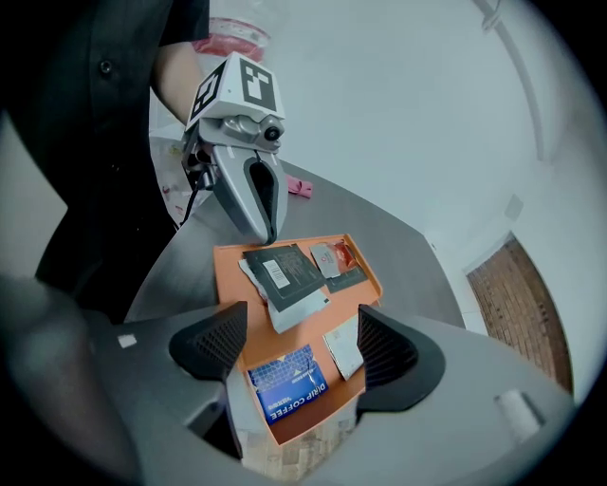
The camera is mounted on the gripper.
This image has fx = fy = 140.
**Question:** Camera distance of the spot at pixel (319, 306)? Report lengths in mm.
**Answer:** 167 mm

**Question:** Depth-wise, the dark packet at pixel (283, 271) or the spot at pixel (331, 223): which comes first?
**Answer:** the dark packet at pixel (283, 271)

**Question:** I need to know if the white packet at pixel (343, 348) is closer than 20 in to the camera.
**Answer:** yes

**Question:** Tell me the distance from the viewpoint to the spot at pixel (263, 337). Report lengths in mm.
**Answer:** 125 mm

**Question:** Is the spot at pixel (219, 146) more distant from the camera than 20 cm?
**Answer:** no

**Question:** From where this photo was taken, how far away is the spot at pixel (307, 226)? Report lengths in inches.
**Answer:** 15.1 in

